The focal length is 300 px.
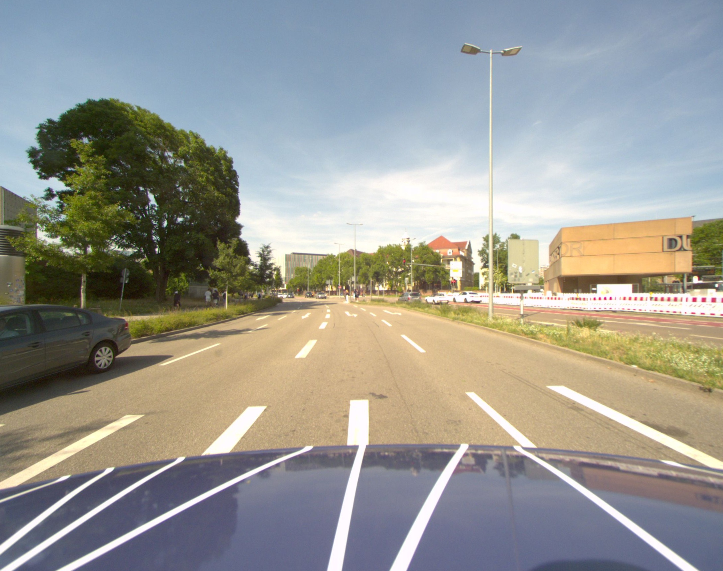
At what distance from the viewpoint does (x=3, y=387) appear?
442 centimetres

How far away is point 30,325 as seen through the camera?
5052 mm

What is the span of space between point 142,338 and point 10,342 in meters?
6.55

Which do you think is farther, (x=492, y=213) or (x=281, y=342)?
(x=492, y=213)

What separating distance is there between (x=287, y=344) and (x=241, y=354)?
1678 millimetres

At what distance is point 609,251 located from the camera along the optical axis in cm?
2788

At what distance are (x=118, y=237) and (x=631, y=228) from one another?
3670cm

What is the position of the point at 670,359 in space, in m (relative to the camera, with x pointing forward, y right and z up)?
(6.18, 6.39, -1.53)

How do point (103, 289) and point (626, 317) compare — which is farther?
point (103, 289)

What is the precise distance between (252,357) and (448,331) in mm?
7423

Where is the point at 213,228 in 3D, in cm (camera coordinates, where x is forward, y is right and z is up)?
(2815, -1370, 521)

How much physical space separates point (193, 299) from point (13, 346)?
33310mm

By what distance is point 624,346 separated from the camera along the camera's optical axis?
753cm

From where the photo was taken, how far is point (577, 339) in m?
8.78

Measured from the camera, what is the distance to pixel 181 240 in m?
26.0

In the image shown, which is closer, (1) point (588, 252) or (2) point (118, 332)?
(2) point (118, 332)

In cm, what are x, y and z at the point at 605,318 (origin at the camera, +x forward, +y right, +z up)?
(1670, 1355, -184)

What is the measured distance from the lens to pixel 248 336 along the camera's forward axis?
12248 mm

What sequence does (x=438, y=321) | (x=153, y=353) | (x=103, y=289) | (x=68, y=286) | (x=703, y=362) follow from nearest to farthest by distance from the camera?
(x=703, y=362), (x=153, y=353), (x=438, y=321), (x=68, y=286), (x=103, y=289)

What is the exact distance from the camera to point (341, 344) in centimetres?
984

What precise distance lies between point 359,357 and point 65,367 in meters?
5.72

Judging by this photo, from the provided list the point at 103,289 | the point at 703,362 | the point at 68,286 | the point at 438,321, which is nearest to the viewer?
the point at 703,362

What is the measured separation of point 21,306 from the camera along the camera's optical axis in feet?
42.2
